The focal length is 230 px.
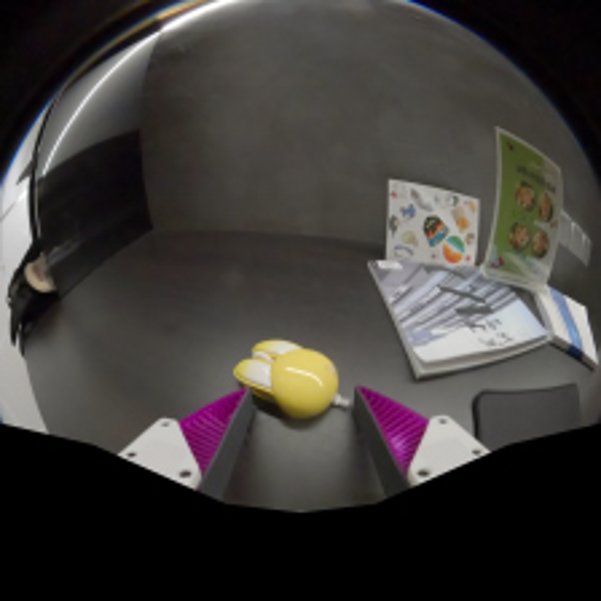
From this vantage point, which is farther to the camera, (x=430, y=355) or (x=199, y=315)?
(x=199, y=315)

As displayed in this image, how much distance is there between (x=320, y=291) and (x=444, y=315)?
0.589 ft

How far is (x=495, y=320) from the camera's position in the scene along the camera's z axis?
0.26 metres

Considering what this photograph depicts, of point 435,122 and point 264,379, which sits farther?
point 435,122

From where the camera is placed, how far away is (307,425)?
18.0 cm

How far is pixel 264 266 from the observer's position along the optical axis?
402 mm

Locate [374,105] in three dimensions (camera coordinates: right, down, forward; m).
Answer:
(0.141, -0.372, 0.314)

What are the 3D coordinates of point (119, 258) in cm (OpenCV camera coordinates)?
(-48.9, -11.0, 48.2)

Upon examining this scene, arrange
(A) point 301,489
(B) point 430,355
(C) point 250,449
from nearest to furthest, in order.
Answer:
1. (A) point 301,489
2. (C) point 250,449
3. (B) point 430,355

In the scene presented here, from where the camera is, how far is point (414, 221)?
1.248ft

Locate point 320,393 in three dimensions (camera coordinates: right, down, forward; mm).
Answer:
(16, 75, 179)

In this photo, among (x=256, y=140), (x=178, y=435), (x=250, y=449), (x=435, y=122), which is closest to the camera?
(x=178, y=435)

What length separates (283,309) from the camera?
0.31m

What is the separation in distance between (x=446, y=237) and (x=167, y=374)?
0.50 m

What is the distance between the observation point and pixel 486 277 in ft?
1.16

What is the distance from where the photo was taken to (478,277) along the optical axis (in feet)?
1.16

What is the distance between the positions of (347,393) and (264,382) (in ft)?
0.26

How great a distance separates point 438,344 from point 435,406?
7.5 cm

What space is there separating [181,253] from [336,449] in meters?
0.48

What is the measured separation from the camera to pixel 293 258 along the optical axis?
0.42m

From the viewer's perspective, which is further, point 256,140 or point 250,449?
point 256,140

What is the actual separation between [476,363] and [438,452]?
0.20 meters

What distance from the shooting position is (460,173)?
332 millimetres
